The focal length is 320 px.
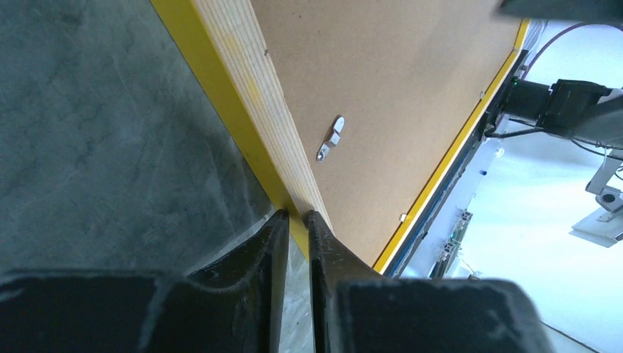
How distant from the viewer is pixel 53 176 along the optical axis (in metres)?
0.08

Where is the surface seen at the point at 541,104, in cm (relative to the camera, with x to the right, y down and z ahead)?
(38.7, -12.5, 52.6)

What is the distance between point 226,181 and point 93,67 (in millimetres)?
60

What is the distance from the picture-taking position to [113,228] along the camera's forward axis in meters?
0.10

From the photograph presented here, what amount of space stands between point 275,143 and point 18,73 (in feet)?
0.23

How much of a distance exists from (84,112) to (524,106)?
0.64 metres

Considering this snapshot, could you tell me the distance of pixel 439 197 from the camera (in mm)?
487

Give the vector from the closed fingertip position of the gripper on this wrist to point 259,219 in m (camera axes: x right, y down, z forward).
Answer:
(-0.018, 0.002, 0.002)

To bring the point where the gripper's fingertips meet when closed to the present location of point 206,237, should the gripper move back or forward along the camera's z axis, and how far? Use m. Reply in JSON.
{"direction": "back", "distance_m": 0.021}

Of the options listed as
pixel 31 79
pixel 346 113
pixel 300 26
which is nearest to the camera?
pixel 31 79

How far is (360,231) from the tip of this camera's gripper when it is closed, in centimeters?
12.0

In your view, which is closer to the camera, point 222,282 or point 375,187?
point 222,282

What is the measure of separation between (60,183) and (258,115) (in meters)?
0.06

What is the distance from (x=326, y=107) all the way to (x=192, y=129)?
0.239 ft

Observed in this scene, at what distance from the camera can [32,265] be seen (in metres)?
0.08

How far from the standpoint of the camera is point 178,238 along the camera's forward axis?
0.383ft

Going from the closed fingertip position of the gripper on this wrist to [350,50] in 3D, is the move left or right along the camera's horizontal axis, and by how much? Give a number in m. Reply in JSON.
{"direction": "right", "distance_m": 0.025}

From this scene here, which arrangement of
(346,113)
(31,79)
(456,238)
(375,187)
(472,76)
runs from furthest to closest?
(456,238) → (472,76) → (375,187) → (346,113) → (31,79)

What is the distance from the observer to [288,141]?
0.12 m

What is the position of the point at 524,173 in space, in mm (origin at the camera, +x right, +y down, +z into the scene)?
(864, -22, 1266)

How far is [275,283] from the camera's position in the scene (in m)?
0.10

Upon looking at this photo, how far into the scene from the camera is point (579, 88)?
0.49 m

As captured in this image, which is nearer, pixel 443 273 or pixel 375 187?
pixel 375 187

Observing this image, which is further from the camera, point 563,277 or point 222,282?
point 563,277

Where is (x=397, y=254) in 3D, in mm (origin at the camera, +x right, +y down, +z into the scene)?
(115, 101, 422)

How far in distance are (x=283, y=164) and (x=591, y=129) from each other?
556 millimetres

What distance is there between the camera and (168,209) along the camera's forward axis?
108 millimetres
